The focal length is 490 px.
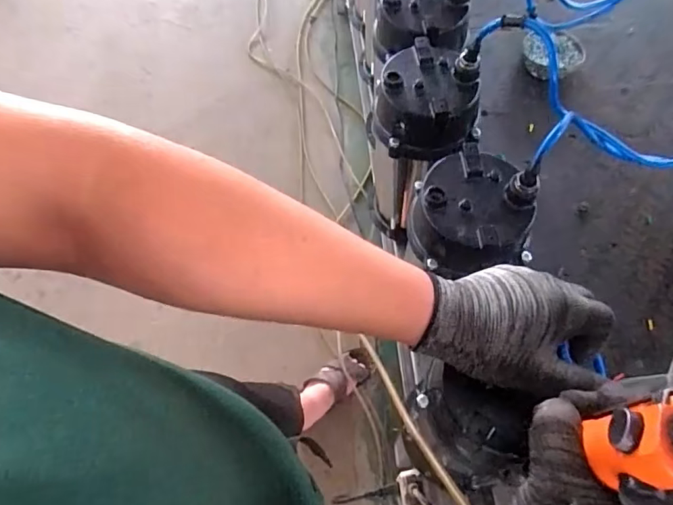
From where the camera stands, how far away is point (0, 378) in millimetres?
209

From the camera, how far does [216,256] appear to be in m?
0.296

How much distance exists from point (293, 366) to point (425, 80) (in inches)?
40.02

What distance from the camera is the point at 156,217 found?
10.95 inches

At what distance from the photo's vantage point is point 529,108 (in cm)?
84.6

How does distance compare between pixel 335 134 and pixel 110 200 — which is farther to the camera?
pixel 335 134

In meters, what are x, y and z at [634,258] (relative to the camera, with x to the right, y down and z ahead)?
(0.443, 0.009, 0.700)

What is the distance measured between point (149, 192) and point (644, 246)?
28.09 inches

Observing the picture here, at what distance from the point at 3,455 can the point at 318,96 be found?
1796 millimetres

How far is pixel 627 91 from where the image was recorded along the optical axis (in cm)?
84.8

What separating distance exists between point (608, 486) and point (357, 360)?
1173 millimetres

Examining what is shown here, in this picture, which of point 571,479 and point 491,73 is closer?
point 571,479

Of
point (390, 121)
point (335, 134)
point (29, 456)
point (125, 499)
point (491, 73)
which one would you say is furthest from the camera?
point (335, 134)

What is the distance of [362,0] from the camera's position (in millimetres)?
897

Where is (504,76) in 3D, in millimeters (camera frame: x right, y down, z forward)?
(300, -313, 857)

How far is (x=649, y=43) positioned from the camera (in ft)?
2.995

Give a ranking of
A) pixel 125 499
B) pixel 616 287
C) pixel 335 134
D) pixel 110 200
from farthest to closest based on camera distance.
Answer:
pixel 335 134, pixel 616 287, pixel 110 200, pixel 125 499

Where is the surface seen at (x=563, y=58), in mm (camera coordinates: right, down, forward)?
(408, -347, 854)

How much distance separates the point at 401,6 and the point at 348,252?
411 mm

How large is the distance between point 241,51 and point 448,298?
5.905 feet

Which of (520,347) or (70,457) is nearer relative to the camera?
(70,457)

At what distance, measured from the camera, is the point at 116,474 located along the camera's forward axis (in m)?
0.230

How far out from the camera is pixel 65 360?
24.4 cm
